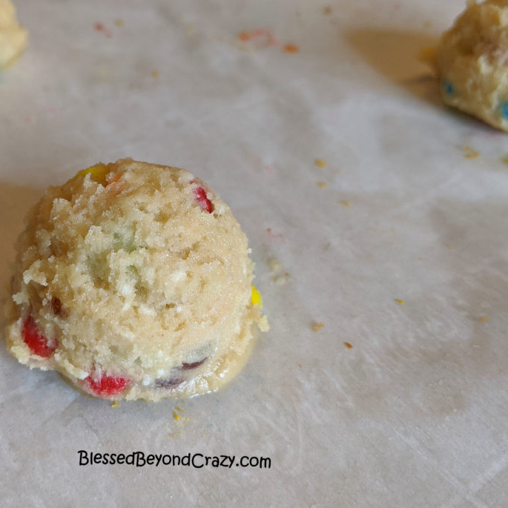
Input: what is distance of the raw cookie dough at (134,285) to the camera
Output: The distance from the camera to the raw cookie dough at (134,285) is 17.0 cm.
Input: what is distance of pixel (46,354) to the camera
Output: The distance from the camera to pixel (46,354) is 17.2 cm.
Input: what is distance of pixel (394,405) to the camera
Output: The distance from the camera to pixel (394,405) is 17.4 cm.
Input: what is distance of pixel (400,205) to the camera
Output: The distance from the camera to pixel (400,205) is 20.9 cm.
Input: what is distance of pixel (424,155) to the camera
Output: The distance from the camera to pixel (424,155) is 22.2 cm.
